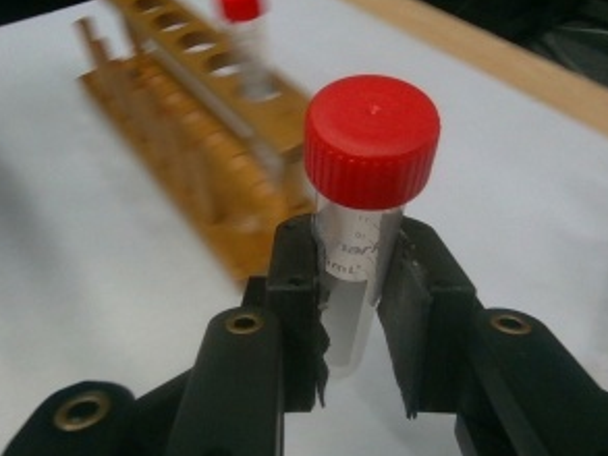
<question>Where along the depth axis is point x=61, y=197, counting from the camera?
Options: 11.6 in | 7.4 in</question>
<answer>11.6 in</answer>
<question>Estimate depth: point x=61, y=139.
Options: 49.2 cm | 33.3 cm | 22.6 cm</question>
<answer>33.3 cm</answer>
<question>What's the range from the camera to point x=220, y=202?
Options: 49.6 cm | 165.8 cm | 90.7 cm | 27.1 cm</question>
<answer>27.1 cm</answer>
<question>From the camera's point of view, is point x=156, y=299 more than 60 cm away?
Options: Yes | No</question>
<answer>No</answer>
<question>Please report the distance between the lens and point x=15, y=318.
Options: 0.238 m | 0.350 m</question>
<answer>0.238 m</answer>
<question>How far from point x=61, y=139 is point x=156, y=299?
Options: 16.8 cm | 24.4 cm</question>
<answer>16.8 cm</answer>
